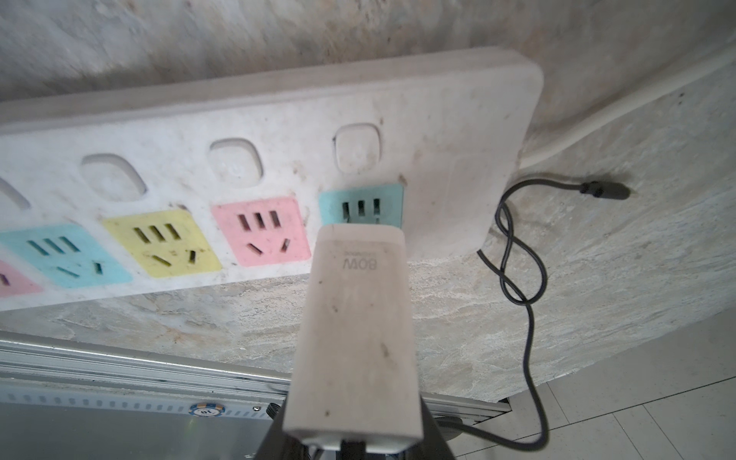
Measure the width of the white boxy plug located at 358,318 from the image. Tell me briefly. roughly 0.034m
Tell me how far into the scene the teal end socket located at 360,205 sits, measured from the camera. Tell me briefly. Depth: 0.109m.
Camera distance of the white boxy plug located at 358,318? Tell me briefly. Maybe 0.076m.
